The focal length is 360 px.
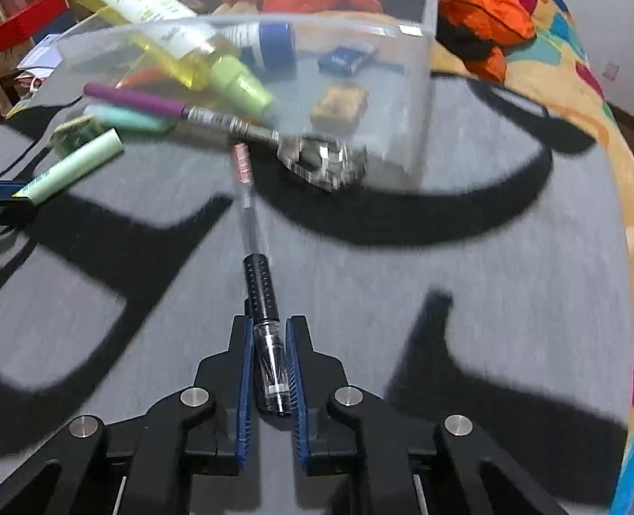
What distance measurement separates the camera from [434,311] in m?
0.139

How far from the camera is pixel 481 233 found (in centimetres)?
15.6

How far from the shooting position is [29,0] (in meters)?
0.960

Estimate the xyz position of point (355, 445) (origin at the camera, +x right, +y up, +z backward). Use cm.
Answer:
(1.0, -4.1, -7.0)

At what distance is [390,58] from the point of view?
0.131m

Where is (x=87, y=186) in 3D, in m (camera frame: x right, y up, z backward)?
(-0.139, 0.043, -0.182)

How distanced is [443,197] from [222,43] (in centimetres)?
13.3

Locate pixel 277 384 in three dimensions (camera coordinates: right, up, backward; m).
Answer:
(-0.012, -0.044, -0.117)

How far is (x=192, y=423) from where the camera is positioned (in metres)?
0.069

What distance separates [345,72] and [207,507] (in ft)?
0.603

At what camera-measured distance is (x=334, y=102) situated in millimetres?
162

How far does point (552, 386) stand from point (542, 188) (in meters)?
0.101

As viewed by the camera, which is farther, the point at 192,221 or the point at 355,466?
the point at 192,221

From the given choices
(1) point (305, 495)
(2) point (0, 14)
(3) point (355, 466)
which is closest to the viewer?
(3) point (355, 466)

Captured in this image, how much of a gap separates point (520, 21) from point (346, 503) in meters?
0.852

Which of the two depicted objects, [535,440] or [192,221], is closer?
[535,440]

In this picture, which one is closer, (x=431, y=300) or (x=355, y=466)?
(x=355, y=466)

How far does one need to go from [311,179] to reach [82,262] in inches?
4.88

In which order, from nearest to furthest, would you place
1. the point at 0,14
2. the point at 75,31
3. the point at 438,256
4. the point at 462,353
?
1. the point at 462,353
2. the point at 438,256
3. the point at 75,31
4. the point at 0,14

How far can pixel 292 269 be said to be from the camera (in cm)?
14.9

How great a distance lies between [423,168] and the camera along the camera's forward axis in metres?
0.179

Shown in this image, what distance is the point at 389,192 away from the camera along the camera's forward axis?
171 mm

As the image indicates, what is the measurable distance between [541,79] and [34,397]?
744 millimetres
